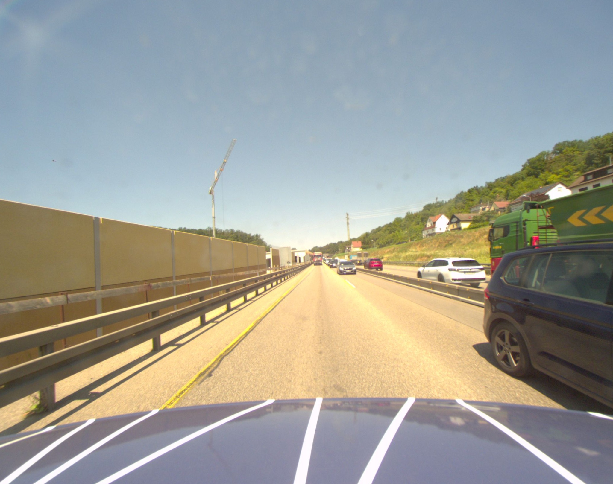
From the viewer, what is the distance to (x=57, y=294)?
8.40 m

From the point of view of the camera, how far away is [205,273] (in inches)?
738

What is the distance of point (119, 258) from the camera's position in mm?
11091

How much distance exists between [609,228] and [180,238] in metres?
18.3

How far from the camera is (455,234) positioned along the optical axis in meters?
76.4

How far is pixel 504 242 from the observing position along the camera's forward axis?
12.8 metres

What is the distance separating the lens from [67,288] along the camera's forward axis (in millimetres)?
8748

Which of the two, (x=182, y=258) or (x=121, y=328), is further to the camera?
(x=182, y=258)

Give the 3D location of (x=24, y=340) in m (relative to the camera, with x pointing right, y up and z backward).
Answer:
(-7.38, -2.61, -7.37)

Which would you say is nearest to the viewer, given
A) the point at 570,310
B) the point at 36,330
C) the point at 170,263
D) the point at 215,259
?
the point at 570,310

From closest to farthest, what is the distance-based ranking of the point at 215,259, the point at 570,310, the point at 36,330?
the point at 570,310, the point at 36,330, the point at 215,259

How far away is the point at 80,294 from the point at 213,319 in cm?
465

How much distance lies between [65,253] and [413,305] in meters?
11.3

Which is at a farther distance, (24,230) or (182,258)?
(182,258)

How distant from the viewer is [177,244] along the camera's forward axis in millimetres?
15507

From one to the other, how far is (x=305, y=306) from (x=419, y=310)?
12.9 feet

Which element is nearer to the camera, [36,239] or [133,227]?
[36,239]

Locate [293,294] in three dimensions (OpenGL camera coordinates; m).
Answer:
(-0.59, -2.68, -13.52)

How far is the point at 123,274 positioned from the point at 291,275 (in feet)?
55.4

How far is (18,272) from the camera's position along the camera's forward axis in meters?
7.46

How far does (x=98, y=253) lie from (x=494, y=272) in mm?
11969

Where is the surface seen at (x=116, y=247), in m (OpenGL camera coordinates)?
(-7.33, -0.24, -10.98)

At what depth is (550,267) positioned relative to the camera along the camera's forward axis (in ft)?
9.02
